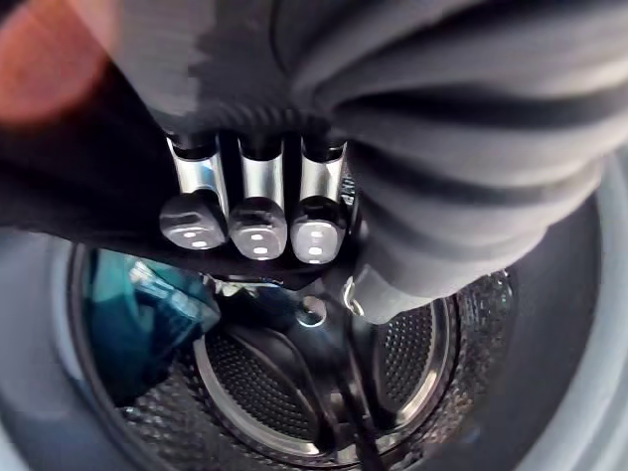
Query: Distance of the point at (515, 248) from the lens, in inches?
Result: 2.7
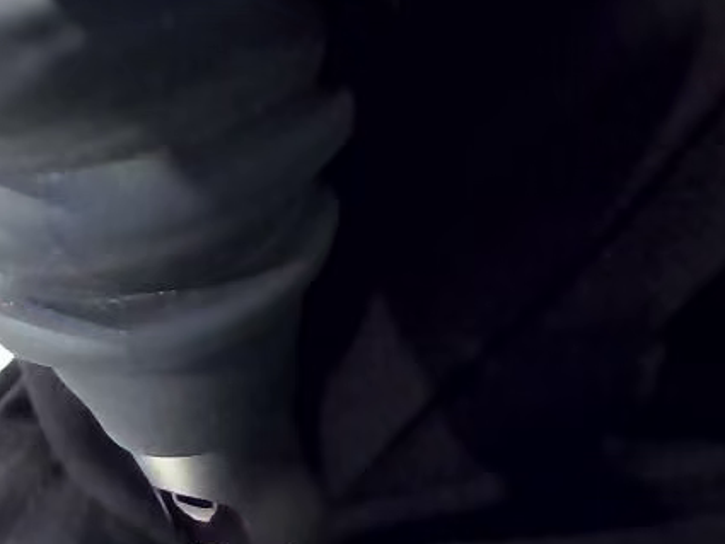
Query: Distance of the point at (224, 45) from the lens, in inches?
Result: 1.7
